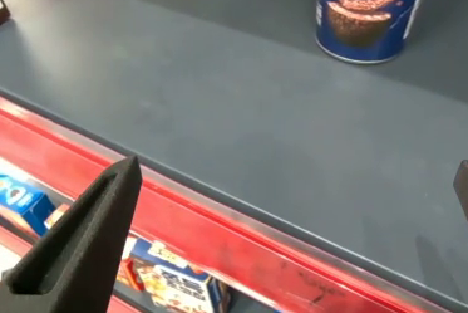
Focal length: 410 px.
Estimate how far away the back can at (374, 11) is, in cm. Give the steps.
Real size ≈ 6.2 cm
Edge pixels: (316, 11), (415, 11)
Apparent size = 415 - 316 = 99 px
Distance from the camera = focal length * real size / apparent size = 410 * 6.2 / 99 = 25.7 cm
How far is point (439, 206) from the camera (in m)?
0.208
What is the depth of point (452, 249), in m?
0.194
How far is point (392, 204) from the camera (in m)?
0.209
